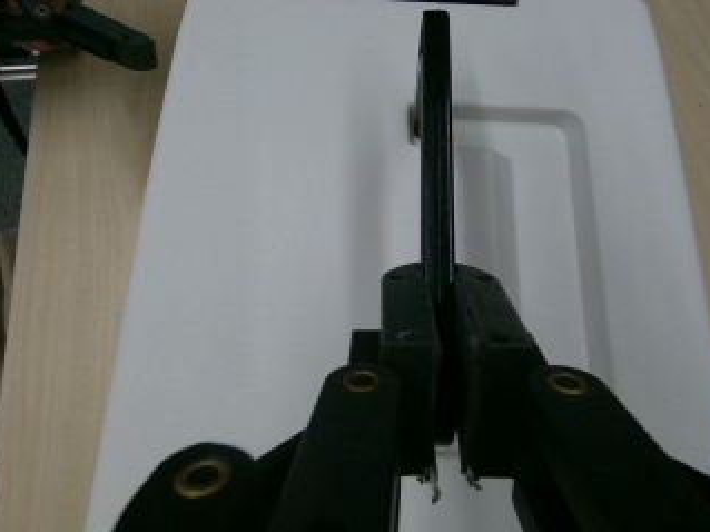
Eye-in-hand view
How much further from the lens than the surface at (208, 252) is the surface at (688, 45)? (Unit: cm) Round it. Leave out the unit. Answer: 19
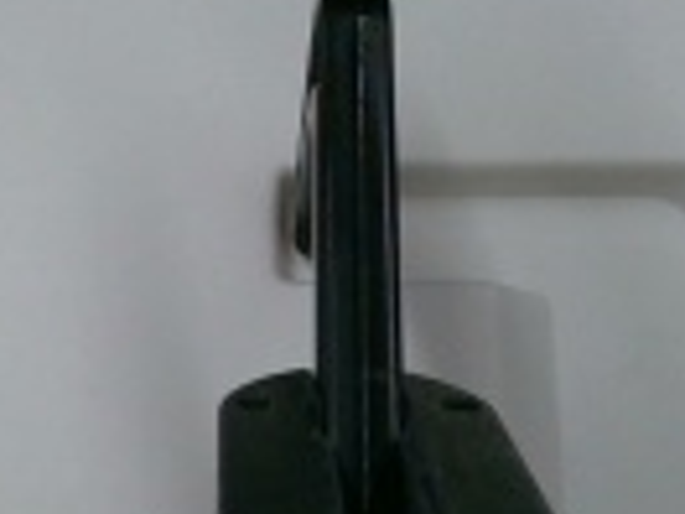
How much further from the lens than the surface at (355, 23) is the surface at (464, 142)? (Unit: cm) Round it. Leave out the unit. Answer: 7
